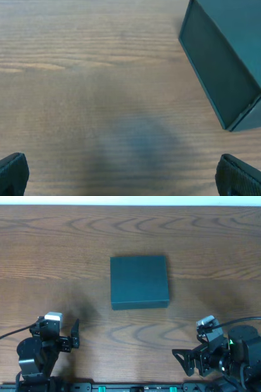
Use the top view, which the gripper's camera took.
To be in line with the container at (x=258, y=47), the fingertips should slide 15.0cm to the right.
The gripper's remaining advance to be level with the container at (x=258, y=47) is 15.0cm.
Judging by the wrist camera, the tool tip reaches alignment with the container at (x=258, y=47) by moving up.
